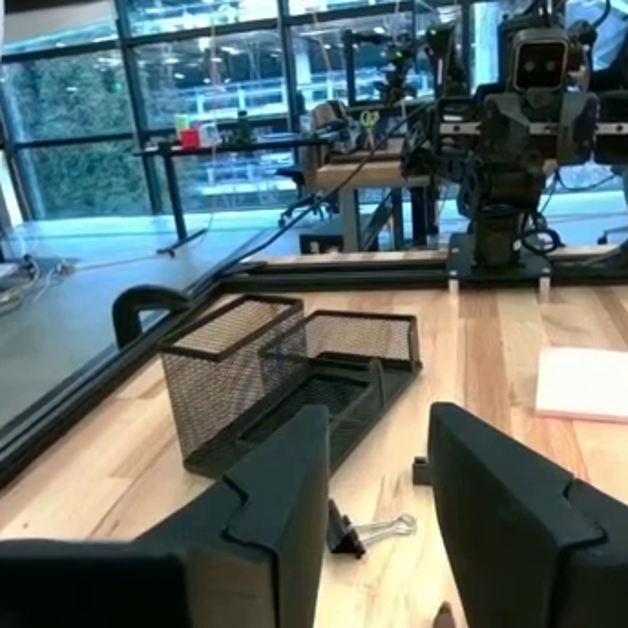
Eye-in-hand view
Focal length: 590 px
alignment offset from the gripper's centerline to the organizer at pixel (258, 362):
6.2 cm to the left, then 11.1 cm down
